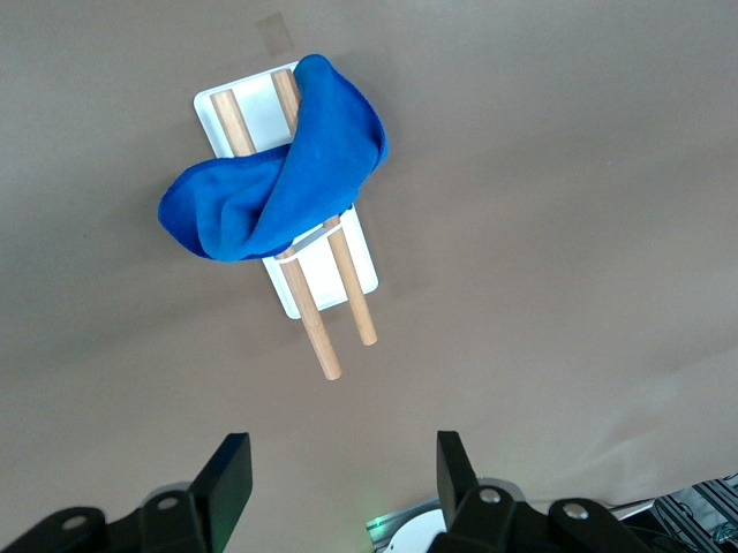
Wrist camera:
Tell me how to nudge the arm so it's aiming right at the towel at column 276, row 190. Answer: left: 4.9 centimeters and up: 10.8 centimeters
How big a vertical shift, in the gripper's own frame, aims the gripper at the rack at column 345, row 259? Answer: up: 6.2 centimeters
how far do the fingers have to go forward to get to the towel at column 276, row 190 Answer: 11.9 centimeters
